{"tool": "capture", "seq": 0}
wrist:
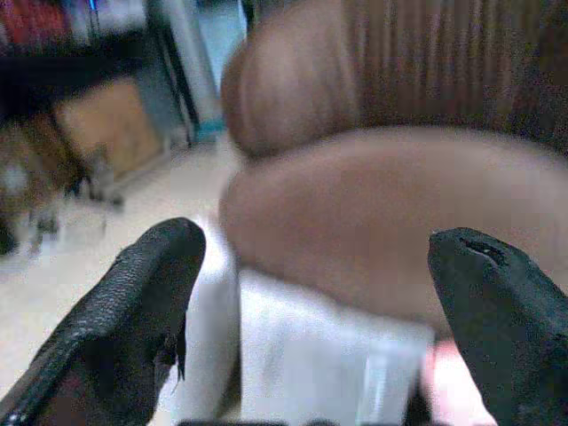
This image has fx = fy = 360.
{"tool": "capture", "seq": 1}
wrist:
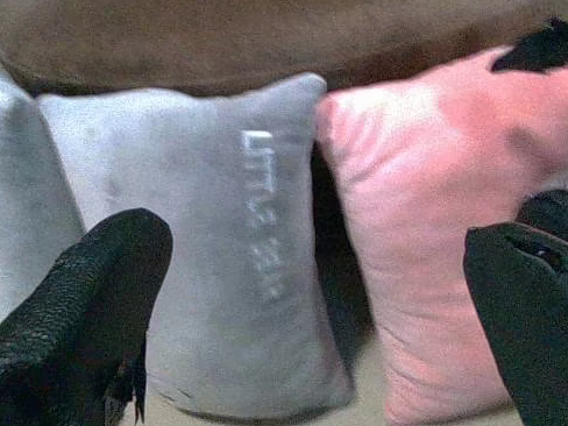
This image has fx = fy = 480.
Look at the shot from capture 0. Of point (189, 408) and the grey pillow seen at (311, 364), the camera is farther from point (189, 408).
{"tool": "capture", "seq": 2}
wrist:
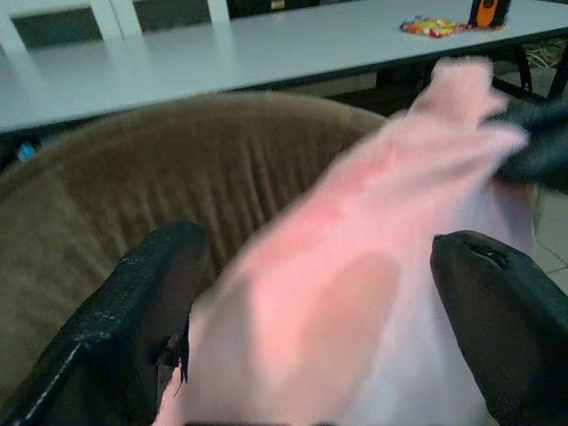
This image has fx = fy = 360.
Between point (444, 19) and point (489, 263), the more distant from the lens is point (444, 19).
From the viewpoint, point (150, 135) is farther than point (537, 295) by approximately 51.1cm.
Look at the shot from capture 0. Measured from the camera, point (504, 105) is 70.1cm away.
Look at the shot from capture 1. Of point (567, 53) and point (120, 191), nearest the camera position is point (567, 53).
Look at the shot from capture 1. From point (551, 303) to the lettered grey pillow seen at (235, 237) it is 32.0cm.
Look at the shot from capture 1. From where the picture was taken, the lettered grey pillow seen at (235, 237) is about 38.4cm away.
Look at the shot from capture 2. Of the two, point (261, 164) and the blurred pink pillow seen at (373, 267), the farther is point (261, 164).
